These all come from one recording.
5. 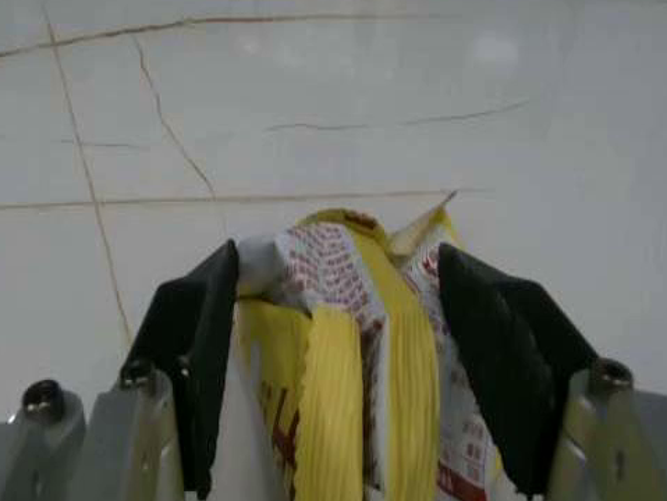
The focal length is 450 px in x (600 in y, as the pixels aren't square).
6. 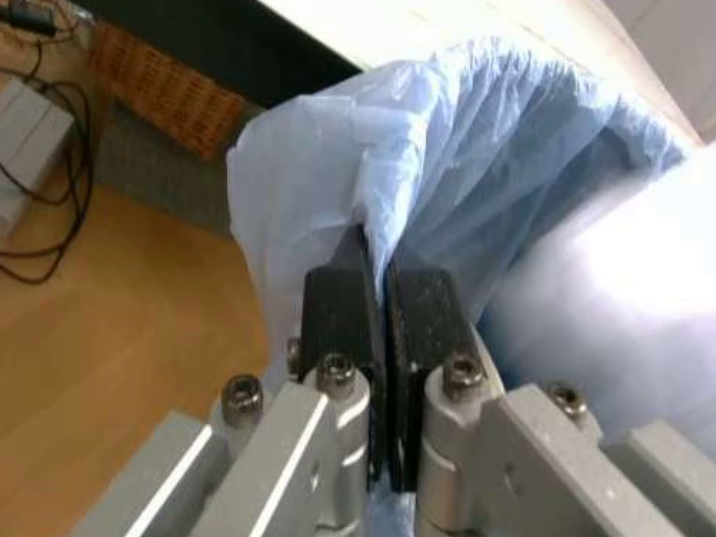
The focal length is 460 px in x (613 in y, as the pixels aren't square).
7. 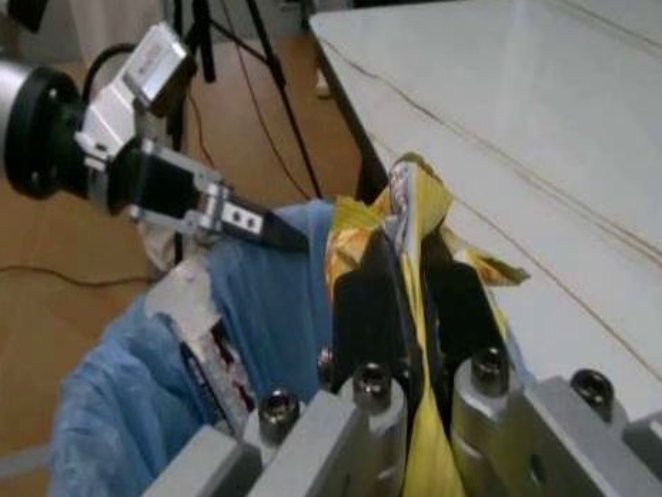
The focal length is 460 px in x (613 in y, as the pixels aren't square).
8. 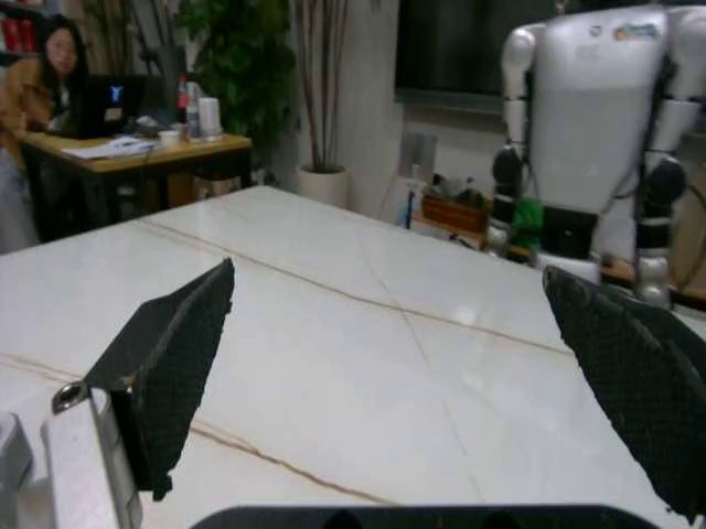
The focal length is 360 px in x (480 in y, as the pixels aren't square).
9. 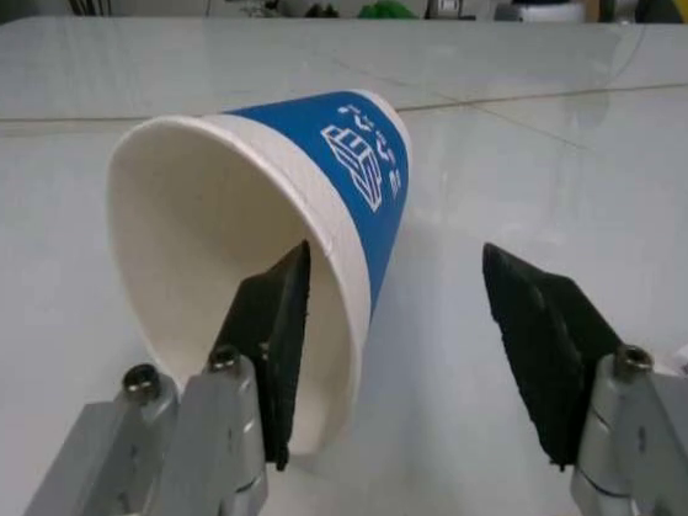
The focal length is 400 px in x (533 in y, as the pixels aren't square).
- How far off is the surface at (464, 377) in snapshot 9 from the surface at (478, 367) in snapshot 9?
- The estimated distance from the surface at (464, 377) in snapshot 9 to the surface at (478, 367) in snapshot 9 is 0.7 centimeters.
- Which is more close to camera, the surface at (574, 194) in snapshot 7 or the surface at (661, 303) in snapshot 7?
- Comparing how far the surface at (574, 194) in snapshot 7 and the surface at (661, 303) in snapshot 7 are from the camera, the nearer is the surface at (661, 303) in snapshot 7.
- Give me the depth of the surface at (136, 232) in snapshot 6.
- The z-distance from the camera to the surface at (136, 232) in snapshot 6 is 96.8 centimeters.
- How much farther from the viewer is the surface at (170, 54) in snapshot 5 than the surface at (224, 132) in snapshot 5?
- Measured from the camera, the surface at (170, 54) in snapshot 5 sits behind the surface at (224, 132) in snapshot 5 by 4.0 centimeters.
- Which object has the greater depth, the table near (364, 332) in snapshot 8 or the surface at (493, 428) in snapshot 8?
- Of the table near (364, 332) in snapshot 8 and the surface at (493, 428) in snapshot 8, the camera is farther from the table near (364, 332) in snapshot 8.
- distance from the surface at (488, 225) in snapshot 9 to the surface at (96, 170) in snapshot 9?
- The surface at (488, 225) in snapshot 9 and the surface at (96, 170) in snapshot 9 sit about 25.7 centimeters from each other.
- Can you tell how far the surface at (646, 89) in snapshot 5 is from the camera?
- The camera is separated from the surface at (646, 89) in snapshot 5 by 21.4 centimeters.
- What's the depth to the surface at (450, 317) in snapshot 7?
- The surface at (450, 317) in snapshot 7 appears at a camera distance of 10.7 centimeters.
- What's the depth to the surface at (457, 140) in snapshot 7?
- Seen from the camera, the surface at (457, 140) in snapshot 7 lies at a depth of 43.8 centimeters.
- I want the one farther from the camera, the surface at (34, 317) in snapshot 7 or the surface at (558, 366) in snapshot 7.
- Of the two, the surface at (34, 317) in snapshot 7 and the surface at (558, 366) in snapshot 7, the farther is the surface at (34, 317) in snapshot 7.
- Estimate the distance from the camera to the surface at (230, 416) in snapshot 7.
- The distance between the lens and the surface at (230, 416) in snapshot 7 is 29.9 centimeters.
